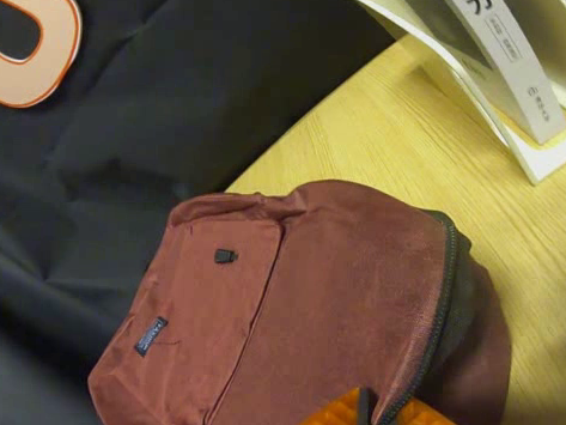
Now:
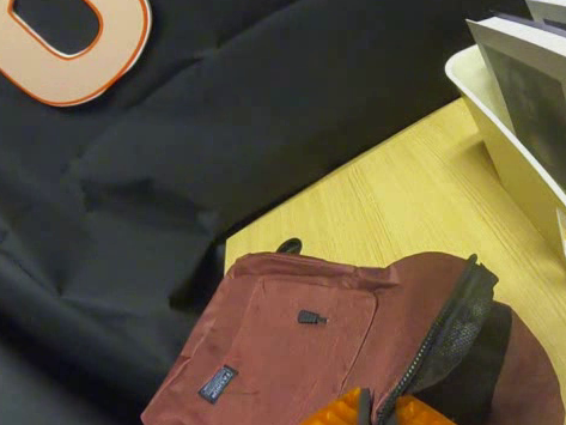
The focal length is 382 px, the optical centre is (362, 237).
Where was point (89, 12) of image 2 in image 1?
[29, 20]
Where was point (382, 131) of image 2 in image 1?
[328, 74]
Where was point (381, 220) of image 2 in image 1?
[328, 155]
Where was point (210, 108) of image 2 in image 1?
[151, 80]
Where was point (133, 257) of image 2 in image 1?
[114, 238]
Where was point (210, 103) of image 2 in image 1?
[150, 75]
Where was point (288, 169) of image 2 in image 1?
[243, 128]
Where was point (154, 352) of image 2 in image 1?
hidden
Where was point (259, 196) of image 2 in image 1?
[222, 161]
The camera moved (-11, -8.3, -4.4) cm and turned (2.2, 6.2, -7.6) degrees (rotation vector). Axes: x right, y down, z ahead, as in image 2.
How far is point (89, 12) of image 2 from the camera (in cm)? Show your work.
In image 1: (29, 20)
Lens distortion: too large to triangulate
Depth: about 30.3 cm
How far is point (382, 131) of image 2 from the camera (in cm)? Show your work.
In image 1: (328, 74)
Lens distortion: too large to triangulate
Depth: about 61.1 cm
